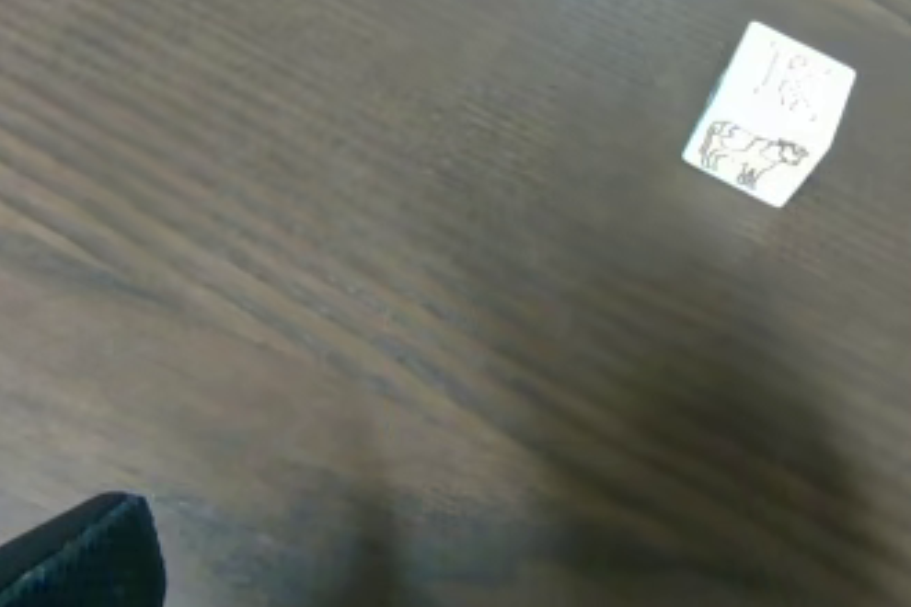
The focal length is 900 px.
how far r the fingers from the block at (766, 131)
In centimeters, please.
14.6cm

